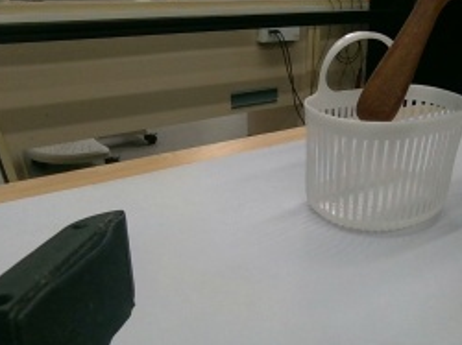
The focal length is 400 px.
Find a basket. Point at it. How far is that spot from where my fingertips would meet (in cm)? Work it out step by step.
Where the fingertips would meet: at (314, 224), depth ≈ 11.2 cm
Basket: at (379, 161), depth ≈ 28.7 cm
Forward = object depth - fingertip depth = 28.7 - 11.2 = 17.5 cm
Right of the fingertips ≈ 6.4 cm
Down from the fingertips ≈ -3.4 cm
Total distance = √(forward² + right² + down²) = √(17.5² + 6.4² + (-3.4)²) = 18.9 cm
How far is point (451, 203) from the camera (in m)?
0.36
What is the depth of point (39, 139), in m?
1.28
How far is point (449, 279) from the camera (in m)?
0.27
